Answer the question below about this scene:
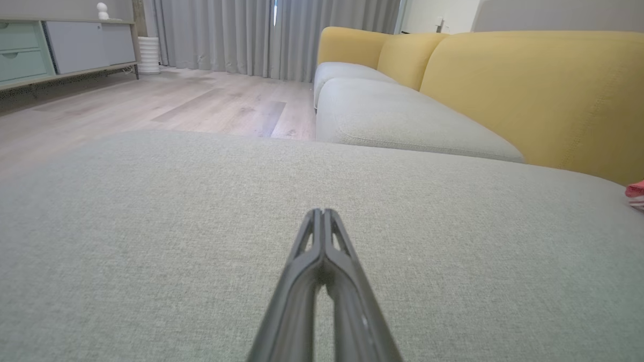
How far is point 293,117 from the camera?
199.9 cm

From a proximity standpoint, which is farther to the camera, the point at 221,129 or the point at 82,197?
the point at 221,129

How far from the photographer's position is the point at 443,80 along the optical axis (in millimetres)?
1347

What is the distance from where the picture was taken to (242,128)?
1615mm

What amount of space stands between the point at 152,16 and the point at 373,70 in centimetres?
292.9

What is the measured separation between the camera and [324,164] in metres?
0.364

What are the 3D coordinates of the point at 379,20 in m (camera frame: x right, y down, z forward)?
(0.706, -1.977, 3.297)

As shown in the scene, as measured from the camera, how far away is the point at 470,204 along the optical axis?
30.7cm

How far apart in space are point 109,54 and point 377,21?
9.360ft

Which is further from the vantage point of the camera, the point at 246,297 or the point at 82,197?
the point at 82,197

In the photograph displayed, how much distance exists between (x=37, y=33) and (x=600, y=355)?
249.6 centimetres

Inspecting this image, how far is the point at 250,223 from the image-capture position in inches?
9.35

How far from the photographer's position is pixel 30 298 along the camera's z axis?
156 millimetres

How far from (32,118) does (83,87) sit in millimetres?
827

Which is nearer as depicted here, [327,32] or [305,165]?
[305,165]

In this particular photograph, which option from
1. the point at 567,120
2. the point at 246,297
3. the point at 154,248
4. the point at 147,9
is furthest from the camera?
the point at 147,9

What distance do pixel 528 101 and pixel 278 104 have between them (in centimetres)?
184.2

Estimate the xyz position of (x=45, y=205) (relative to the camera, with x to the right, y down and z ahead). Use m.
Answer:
(-0.264, 0.023, 0.236)

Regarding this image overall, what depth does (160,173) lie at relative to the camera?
0.301 meters

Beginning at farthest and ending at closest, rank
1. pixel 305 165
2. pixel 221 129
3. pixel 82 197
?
pixel 221 129
pixel 305 165
pixel 82 197

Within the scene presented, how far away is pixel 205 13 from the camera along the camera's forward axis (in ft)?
10.598

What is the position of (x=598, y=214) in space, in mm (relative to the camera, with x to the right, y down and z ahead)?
(372, 44, 333)

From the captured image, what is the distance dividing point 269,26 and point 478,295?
12.411ft
